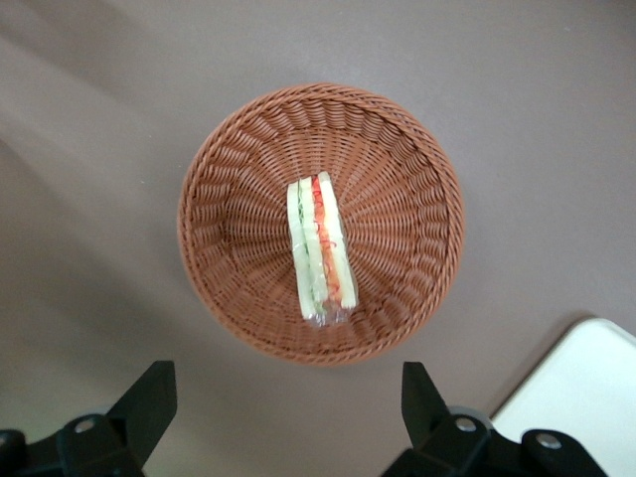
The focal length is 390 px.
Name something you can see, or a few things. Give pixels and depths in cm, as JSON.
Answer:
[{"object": "basket", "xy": [238, 179], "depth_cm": 42.9}, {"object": "sandwich", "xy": [320, 253], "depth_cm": 35.4}]

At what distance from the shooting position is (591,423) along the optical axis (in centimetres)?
48.8

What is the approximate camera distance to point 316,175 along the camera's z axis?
1.349 feet

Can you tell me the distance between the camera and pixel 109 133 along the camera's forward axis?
42.7cm

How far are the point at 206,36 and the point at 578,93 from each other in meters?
0.399

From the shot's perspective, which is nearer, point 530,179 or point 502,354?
point 530,179

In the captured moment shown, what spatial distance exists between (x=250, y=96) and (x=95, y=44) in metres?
0.173

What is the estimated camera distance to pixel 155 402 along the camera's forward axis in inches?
5.13

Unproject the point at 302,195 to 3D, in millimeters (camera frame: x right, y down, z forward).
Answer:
(-18, -49, 392)

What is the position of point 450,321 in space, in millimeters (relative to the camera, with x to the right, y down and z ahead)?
(157, 94, 466)

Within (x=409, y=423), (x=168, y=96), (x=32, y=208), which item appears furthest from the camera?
(x=32, y=208)

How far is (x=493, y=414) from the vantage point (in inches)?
19.34

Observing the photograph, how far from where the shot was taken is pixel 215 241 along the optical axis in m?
0.433

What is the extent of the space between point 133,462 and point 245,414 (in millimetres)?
455

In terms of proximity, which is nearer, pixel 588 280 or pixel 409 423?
pixel 409 423

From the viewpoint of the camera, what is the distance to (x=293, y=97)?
367 mm

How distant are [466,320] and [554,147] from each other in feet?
0.716

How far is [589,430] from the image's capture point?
0.490 m
